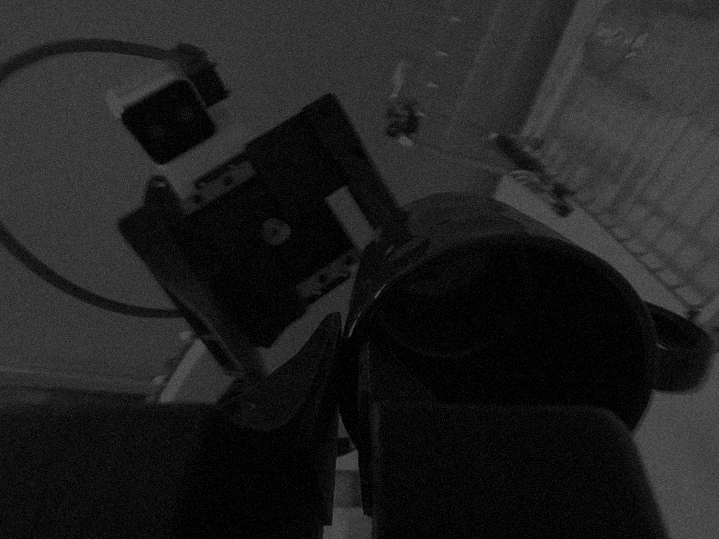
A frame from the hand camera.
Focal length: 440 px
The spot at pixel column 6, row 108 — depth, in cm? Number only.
59.6
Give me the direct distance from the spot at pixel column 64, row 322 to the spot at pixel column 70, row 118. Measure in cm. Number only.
35.4
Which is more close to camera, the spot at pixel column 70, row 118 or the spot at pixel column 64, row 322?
spot at pixel column 70, row 118
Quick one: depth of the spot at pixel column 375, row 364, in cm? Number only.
9.5
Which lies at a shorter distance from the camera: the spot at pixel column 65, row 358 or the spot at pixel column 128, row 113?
spot at pixel column 128, row 113
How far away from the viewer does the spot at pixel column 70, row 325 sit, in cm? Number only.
76.1
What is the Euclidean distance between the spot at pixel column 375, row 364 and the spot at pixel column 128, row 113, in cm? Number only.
20.7
